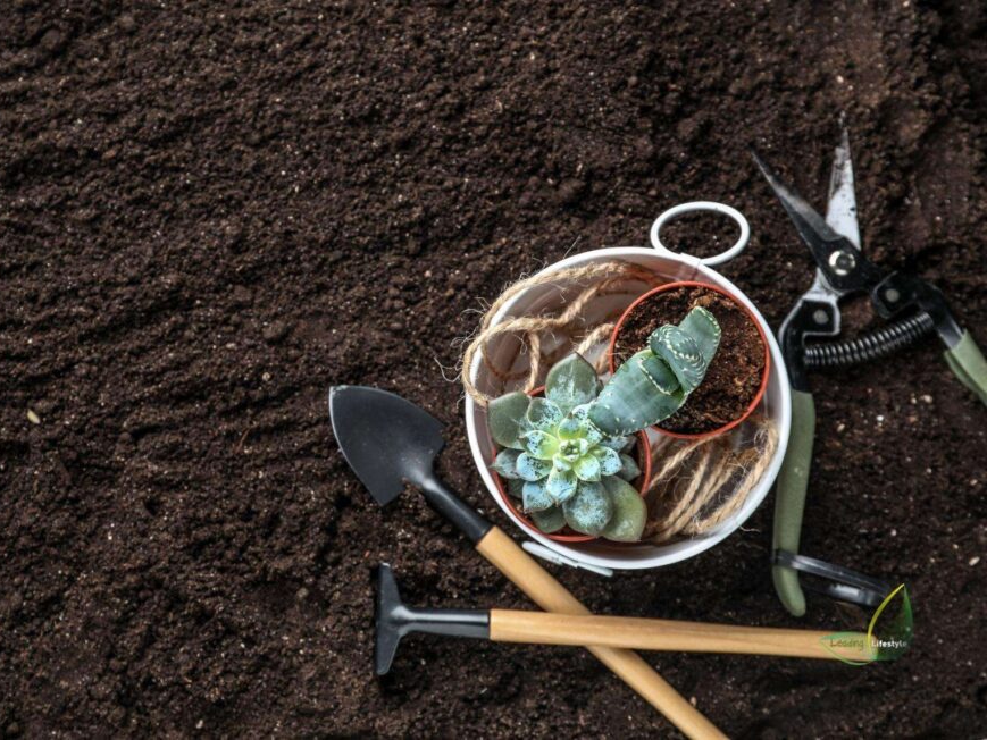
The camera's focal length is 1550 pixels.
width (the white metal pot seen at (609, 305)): 12cm
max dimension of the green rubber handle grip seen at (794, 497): 9cm
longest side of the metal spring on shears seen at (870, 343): 5cm
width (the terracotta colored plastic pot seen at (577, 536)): 6cm
